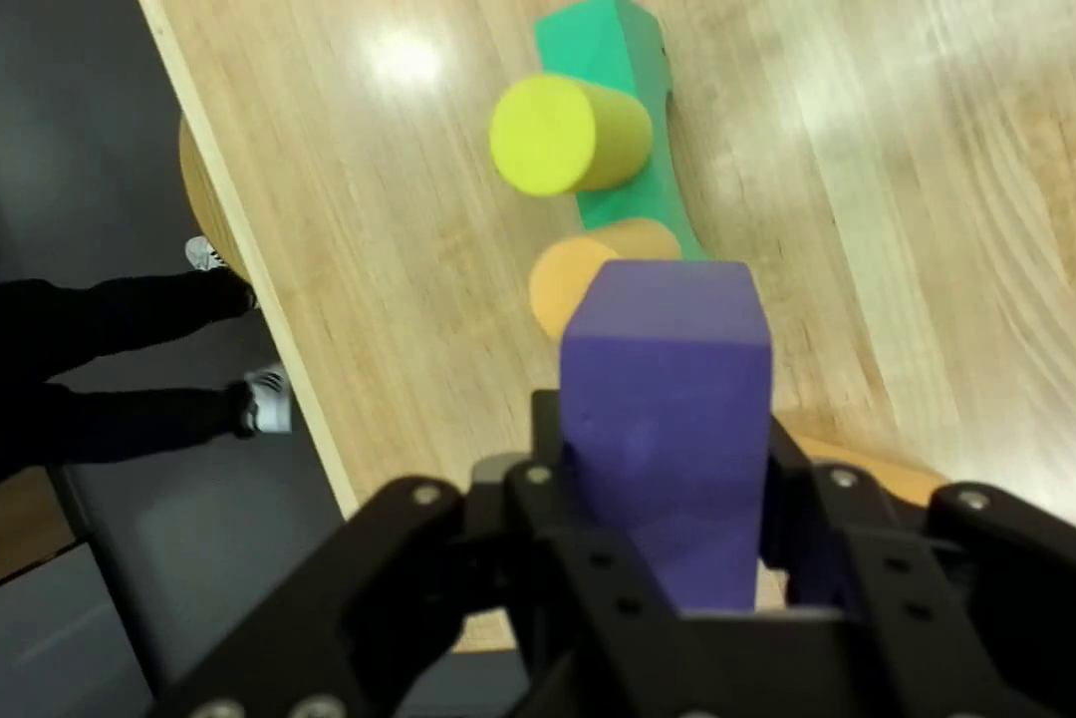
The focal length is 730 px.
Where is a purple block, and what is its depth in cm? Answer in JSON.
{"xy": [668, 345], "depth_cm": 13.4}
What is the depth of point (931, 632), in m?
0.082
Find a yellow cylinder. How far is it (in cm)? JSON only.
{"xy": [570, 128], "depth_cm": 23.5}
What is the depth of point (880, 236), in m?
0.342
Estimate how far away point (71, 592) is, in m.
2.261
